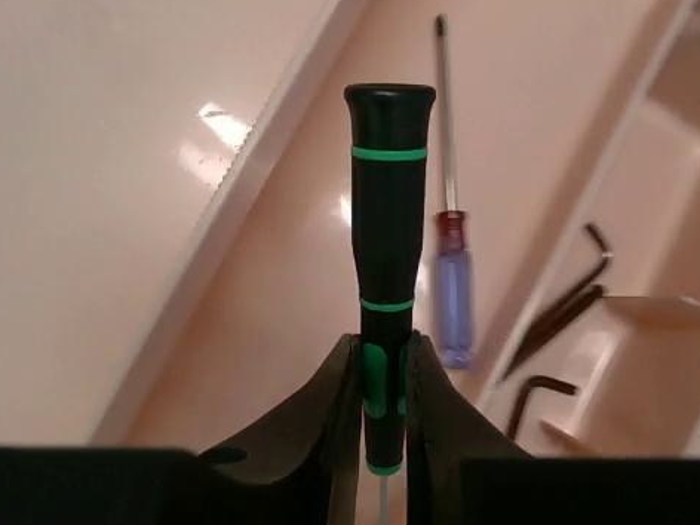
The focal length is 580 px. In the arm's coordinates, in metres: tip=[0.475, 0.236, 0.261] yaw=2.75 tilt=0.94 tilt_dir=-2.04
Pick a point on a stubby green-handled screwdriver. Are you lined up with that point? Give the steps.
Stubby green-handled screwdriver: pixel (387, 111)
Spot straight below the gripper: (388, 347)
Error right in the picture ≈ -0.003 m
Error up in the picture ≈ 0.049 m
Picture right, in the arm's axes = (cos(yaw), sin(yaw)) = (cos(2.75), sin(2.75)) = (-0.924, 0.382)
Picture up, in the arm's axes = (-sin(yaw), cos(yaw)) = (-0.382, -0.924)
Move = error right × picture right + error up × picture up = -0.003 × (-0.924, 0.382) + 0.049 × (-0.382, -0.924) = (-0.016, -0.046) m
New position = tip + move = (0.475, 0.236) + (-0.016, -0.046) = (0.459, 0.190) m
Distance to move = √((-0.016)² + (-0.046)²) = 0.049 m
Lined up (within 0.02 m)? 0.049 ≥ 0.02, so no
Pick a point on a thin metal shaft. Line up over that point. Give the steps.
Thin metal shaft: pixel (447, 132)
Spot straight below the gripper: (388, 347)
Error right in the picture ≈ 0.033 m
Error up in the picture ≈ 0.090 m
Picture right, in the arm's axes = (cos(yaw), sin(yaw)) = (cos(2.75), sin(2.75)) = (-0.924, 0.382)
Picture up, in the arm's axes = (-sin(yaw), cos(yaw)) = (-0.382, -0.924)
Move = error right × picture right + error up × picture up = 0.033 × (-0.924, 0.382) + 0.090 × (-0.382, -0.924) = (-0.065, -0.071) m
New position = tip + move = (0.475, 0.236) + (-0.065, -0.071) = (0.410, 0.165) m
Distance to move = √((-0.065)² + (-0.071)²) = 0.096 m
Lined up before the move (within 0.02 m)? 0.096 ≥ 0.02, so no
